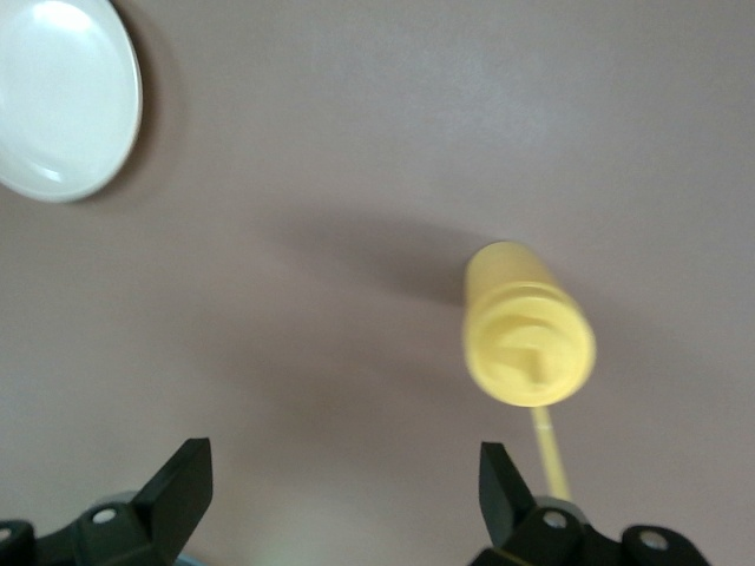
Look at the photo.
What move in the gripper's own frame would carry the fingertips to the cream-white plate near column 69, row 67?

left by 266 mm, up by 225 mm, forward by 273 mm

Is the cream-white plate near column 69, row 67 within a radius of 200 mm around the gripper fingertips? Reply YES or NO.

NO

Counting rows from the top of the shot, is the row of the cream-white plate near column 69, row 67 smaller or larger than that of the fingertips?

smaller

